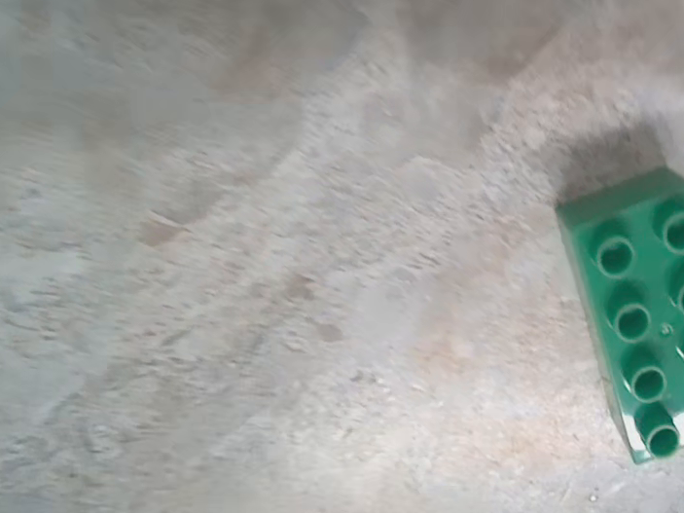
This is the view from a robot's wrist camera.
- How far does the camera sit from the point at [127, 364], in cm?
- 17.5 centimetres
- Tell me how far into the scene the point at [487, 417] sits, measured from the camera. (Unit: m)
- 0.171 metres
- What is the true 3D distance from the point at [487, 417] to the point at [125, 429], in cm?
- 8.8 centimetres
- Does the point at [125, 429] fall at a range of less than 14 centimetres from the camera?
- No
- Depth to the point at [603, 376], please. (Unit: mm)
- 162 millimetres
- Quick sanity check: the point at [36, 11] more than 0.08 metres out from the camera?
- Yes
